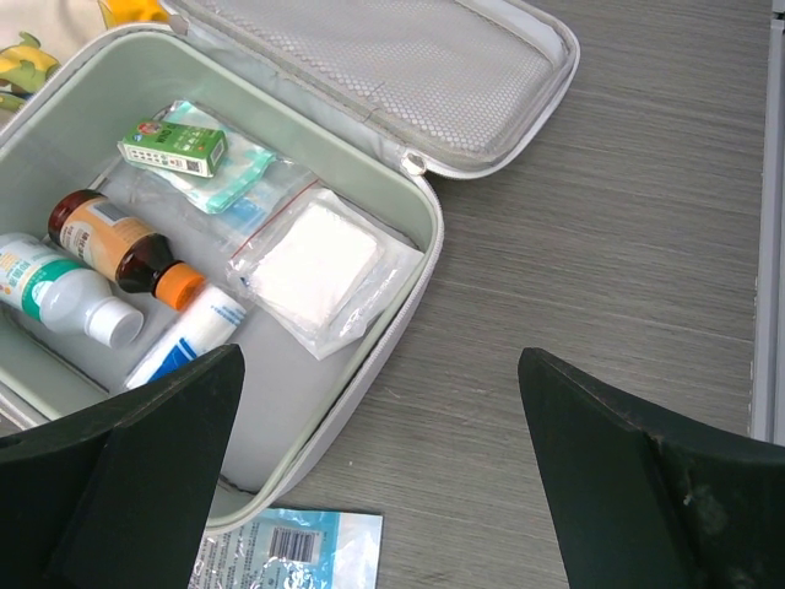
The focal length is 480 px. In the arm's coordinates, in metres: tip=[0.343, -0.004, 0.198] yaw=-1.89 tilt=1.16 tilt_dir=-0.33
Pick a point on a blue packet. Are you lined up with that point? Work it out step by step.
Blue packet: at (287, 549)
Going straight down, the gripper lands at: (377, 403)
Error right in the image ≈ -0.055 m
Error up in the image ≈ -0.089 m
Image right, in the arm's axes = (cos(yaw), sin(yaw)) = (cos(-1.89), sin(-1.89)) = (-0.314, -0.949)
Image up, in the arm's axes = (-sin(yaw), cos(yaw)) = (0.949, -0.314)
Move = error right × image right + error up × image up = -0.055 × (-0.314, -0.949) + (-0.089) × (0.949, -0.314) = (-0.067, 0.080) m
Goal = tip + move = (0.343, -0.004) + (-0.067, 0.080) = (0.276, 0.076) m
Distance to move = √((-0.067)² + 0.080²) = 0.104 m
Lined up (within 0.02 m)? 0.104 ≥ 0.02, so no
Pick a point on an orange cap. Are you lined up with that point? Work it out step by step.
Orange cap: at (180, 281)
Going straight down, the gripper lands at: (377, 403)
Error right in the image ≈ -0.125 m
Error up in the image ≈ 0.072 m
Image right, in the arm's axes = (cos(yaw), sin(yaw)) = (cos(-1.89), sin(-1.89)) = (-0.314, -0.949)
Image up, in the arm's axes = (-sin(yaw), cos(yaw)) = (0.949, -0.314)
Move = error right × image right + error up × image up = -0.125 × (-0.314, -0.949) + 0.072 × (0.949, -0.314) = (0.108, 0.096) m
Goal = tip + move = (0.343, -0.004) + (0.108, 0.096) = (0.451, 0.092) m
Distance to move = √(0.108² + 0.096²) = 0.144 m
Lined up (within 0.02 m)? 0.144 ≥ 0.02, so no
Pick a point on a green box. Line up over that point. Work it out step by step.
Green box: at (162, 144)
Going straight down, the gripper lands at: (377, 403)
Error right in the image ≈ -0.142 m
Error up in the image ≈ 0.163 m
Image right, in the arm's axes = (cos(yaw), sin(yaw)) = (cos(-1.89), sin(-1.89)) = (-0.314, -0.949)
Image up, in the arm's axes = (-sin(yaw), cos(yaw)) = (0.949, -0.314)
Move = error right × image right + error up × image up = -0.142 × (-0.314, -0.949) + 0.163 × (0.949, -0.314) = (0.199, 0.084) m
Goal = tip + move = (0.343, -0.004) + (0.199, 0.084) = (0.542, 0.080) m
Distance to move = √(0.199² + 0.084²) = 0.216 m
Lined up to begin with (within 0.02 m)? 0.216 ≥ 0.02, so no
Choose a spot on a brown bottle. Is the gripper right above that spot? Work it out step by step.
Brown bottle: at (115, 244)
Going straight down, the gripper lands at: (377, 403)
Error right in the image ≈ -0.164 m
Error up in the image ≈ 0.093 m
Image right, in the arm's axes = (cos(yaw), sin(yaw)) = (cos(-1.89), sin(-1.89)) = (-0.314, -0.949)
Image up, in the arm's axes = (-sin(yaw), cos(yaw)) = (0.949, -0.314)
Move = error right × image right + error up × image up = -0.164 × (-0.314, -0.949) + 0.093 × (0.949, -0.314) = (0.140, 0.126) m
Goal = tip + move = (0.343, -0.004) + (0.140, 0.126) = (0.483, 0.122) m
Distance to move = √(0.140² + 0.126²) = 0.188 m
Lined up (within 0.02 m)? 0.188 ≥ 0.02, so no
